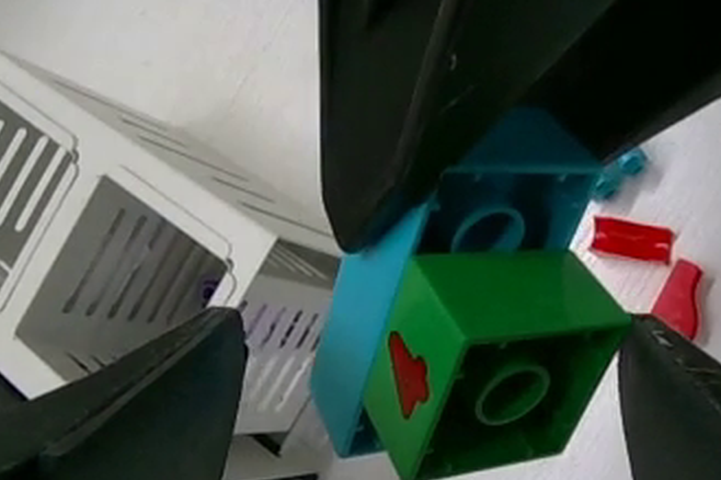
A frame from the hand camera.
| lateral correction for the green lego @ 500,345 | right |
